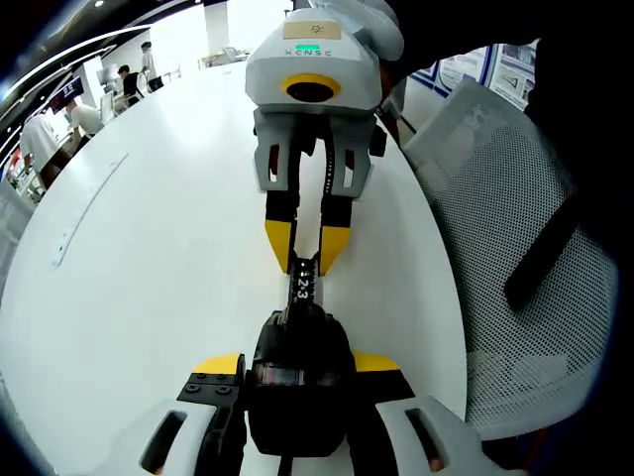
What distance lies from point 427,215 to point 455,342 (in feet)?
0.52

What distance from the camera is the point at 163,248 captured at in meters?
0.19

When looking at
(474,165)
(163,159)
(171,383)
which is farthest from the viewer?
(163,159)

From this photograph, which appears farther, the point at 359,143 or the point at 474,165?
the point at 474,165

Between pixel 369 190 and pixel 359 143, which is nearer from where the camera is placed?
pixel 359 143

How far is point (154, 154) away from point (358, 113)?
0.40 metres

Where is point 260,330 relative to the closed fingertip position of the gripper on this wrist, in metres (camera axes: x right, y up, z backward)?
(-0.041, -0.006, -0.043)

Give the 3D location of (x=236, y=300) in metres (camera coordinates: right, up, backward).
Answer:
(-0.061, -0.043, -0.171)

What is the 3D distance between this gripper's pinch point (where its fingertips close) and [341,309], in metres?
0.06

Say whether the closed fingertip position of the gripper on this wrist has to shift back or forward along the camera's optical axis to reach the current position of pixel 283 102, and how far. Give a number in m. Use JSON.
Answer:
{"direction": "back", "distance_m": 0.019}

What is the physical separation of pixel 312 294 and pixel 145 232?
216mm

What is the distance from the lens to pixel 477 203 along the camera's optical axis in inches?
7.74

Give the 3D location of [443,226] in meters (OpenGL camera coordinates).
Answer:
(0.194, 0.034, -0.254)

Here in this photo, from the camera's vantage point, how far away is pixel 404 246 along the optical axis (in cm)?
20.9

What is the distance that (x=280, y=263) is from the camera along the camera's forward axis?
0.558ft

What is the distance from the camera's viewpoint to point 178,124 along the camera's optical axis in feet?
1.24

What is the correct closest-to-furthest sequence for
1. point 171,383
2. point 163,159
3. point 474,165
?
point 171,383
point 474,165
point 163,159

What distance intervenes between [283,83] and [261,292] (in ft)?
0.51

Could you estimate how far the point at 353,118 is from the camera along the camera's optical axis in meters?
0.12

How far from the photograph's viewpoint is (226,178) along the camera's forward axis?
0.26 metres

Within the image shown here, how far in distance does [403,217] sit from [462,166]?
0.13 metres

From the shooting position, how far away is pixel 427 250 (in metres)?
0.21

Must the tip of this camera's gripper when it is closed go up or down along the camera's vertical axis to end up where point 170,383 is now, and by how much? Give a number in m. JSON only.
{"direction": "down", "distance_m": 0.054}

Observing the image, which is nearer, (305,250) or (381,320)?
(381,320)

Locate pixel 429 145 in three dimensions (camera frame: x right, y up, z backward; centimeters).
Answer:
(20.3, 17.5, -27.5)

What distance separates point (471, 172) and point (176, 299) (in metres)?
0.38

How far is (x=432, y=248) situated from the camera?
0.21 meters
